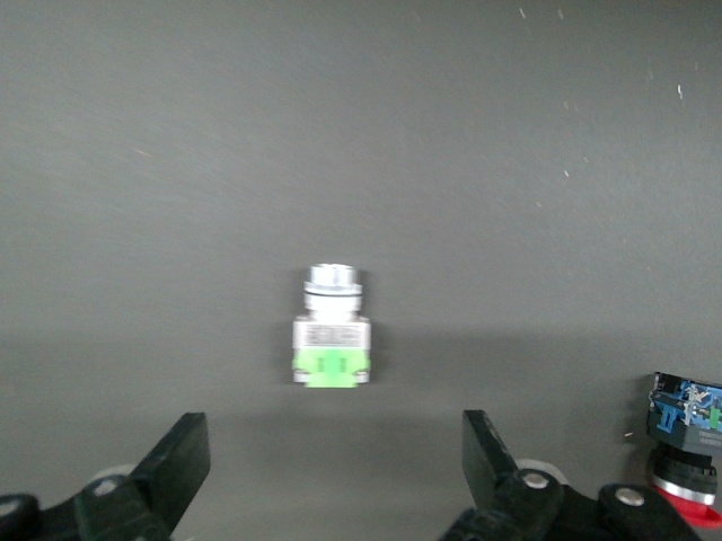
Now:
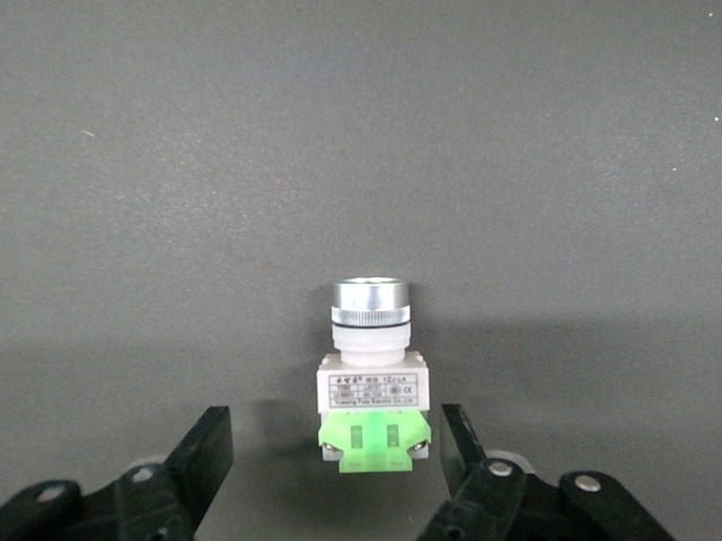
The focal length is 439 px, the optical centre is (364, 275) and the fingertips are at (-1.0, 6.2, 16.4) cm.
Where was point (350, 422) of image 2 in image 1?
[316, 355]
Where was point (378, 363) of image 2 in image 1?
[336, 319]
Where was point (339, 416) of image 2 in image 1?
[309, 351]
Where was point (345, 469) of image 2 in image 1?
[312, 384]
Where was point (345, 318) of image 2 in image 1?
[315, 289]
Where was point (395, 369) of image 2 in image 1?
[347, 323]
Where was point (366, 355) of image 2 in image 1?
[328, 314]
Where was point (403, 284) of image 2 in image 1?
[357, 270]
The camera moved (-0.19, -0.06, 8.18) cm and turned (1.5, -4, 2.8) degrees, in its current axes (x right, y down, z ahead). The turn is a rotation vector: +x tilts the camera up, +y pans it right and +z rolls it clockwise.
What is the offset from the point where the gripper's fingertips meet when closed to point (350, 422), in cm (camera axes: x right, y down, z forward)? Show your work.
In image 1: (316, 355)
Lens distortion: small
Corrected for the turn = (316, 355) rotated by (-1.5, 4, -2.8) degrees = (351, 368)
Disparity in y = 368 - 422 = -54 px
Pixels from centre = 368 - 275 = 93 px
Depth = (focal length * move down - pixels from centre * move ahead) / disparity = (439 * (-0.06) - 93 * 8.18) / (-54) = (-26.34 - 760.74) / (-54) = -787.08 / (-54) = 14.6 cm
Right of the camera = (x - centre x) * depth / focal length = (350 - 364) * 14.6 / 439 = -0.5 cm
Down from the camera = (y - centre y) * depth / focal length = (422 - 275) * 14.6 / 439 = 4.9 cm
Offset = (right, down, depth) - fingertips = (-0.5, 4.9, 14.6) - (-1.0, 6.2, 16.4) = (0.5, -1.3, -1.8) cm
Between the fingers? maybe
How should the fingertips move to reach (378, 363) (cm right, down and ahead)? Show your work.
In image 1: (336, 319)
Lens distortion: small
Corrected for the turn = (336, 319) rotated by (-1.5, 4, -2.8) degrees = (369, 331)
Disparity in y = 331 - 363 = -32 px
Pixels from centre = 331 - 275 = 56 px
Depth = (focal length * move down - pixels from centre * move ahead) / disparity = (439 * (-0.06) - 56 * 8.18) / (-32) = (-26.34 - 458.08) / (-32) = -484.42 / (-32) = 15.1 cm
Right of the camera = (x - centre x) * depth / focal length = (378 - 364) * 15.1 / 439 = 0.5 cm
Down from the camera = (y - centre y) * depth / focal length = (363 - 275) * 15.1 / 439 = 3.0 cm
Offset = (right, down, depth) - fingertips = (0.5, 3.0, 15.1) - (-1.0, 6.2, 16.4) = (1.5, -3.2, -1.3) cm
Between the fingers? no
